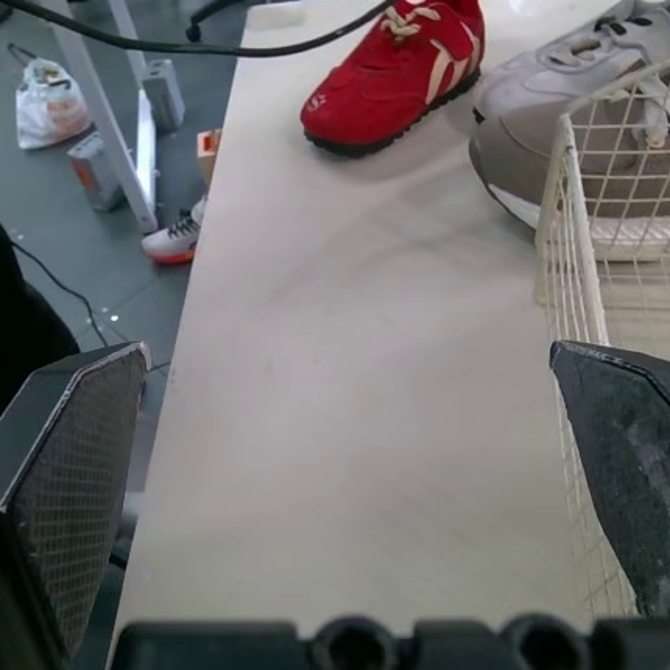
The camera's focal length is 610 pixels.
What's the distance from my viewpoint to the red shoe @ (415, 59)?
Approximately 41.0 centimeters.
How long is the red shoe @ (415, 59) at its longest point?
Best guess, 15.2 centimeters.
